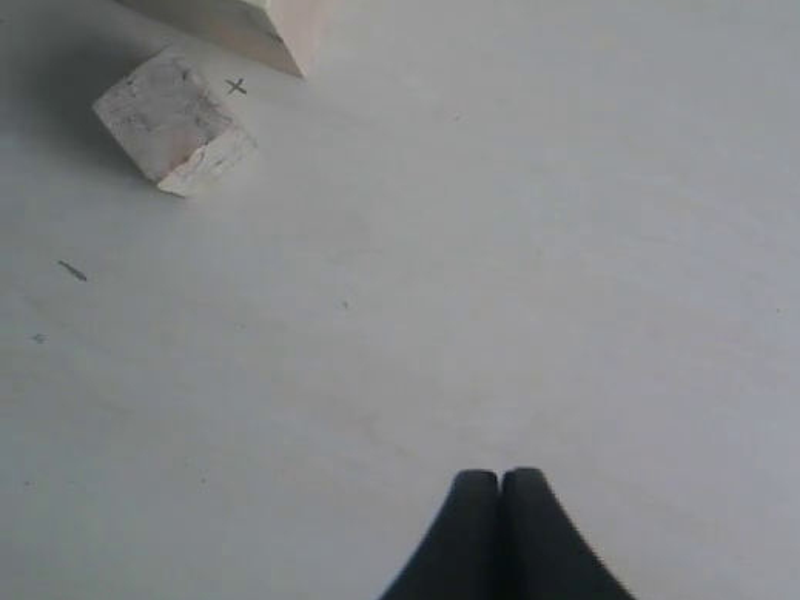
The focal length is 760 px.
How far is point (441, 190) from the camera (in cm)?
34.2
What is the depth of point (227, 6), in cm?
27.0
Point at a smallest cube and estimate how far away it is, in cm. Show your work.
Pixel: (162, 113)
Endpoints: (132, 158), (214, 93)
Span in pixels = sqrt((214 - 132)^2 + (158 - 93)^2) = 105 px
Physical span ≈ 4.0 cm
Depth = focal length * physical span / span in pixels = 760 * 4.0 / 105 = 29.0 cm
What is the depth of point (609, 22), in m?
0.345
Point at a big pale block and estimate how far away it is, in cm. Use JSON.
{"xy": [268, 17], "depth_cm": 26.4}
